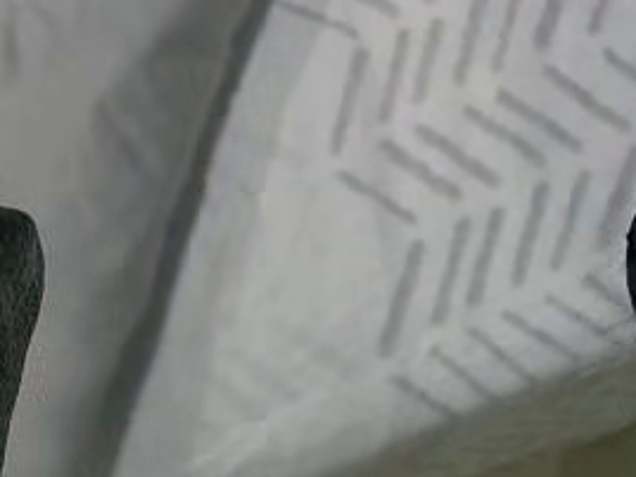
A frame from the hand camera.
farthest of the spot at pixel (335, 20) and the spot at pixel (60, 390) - The spot at pixel (335, 20)
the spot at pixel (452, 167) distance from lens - 0.331 meters
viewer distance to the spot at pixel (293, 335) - 0.327 meters
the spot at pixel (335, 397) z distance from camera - 0.327 meters
